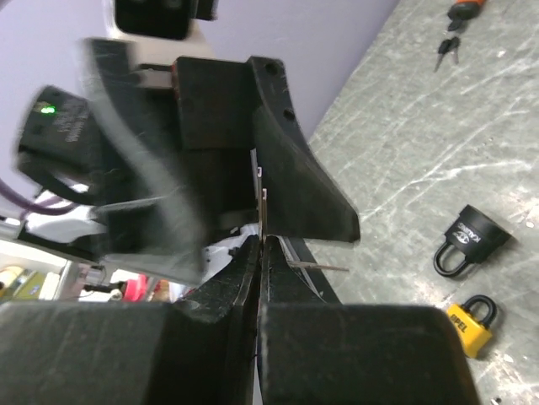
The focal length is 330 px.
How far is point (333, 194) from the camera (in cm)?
13.3
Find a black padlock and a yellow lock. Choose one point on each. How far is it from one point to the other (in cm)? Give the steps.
Black padlock: pixel (474, 234), depth ≈ 37.7 cm
Yellow lock: pixel (474, 332), depth ≈ 34.1 cm
Gap in the image plane ≈ 10.1 cm
Depth gap = 37.7 − 34.1 = 3.6 cm
Total distance = √(gap in the image plane² + depth gap²) = √(10.1² + 3.6²) = 10.7 cm
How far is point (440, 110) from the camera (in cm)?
51.6
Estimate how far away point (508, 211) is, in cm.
38.2
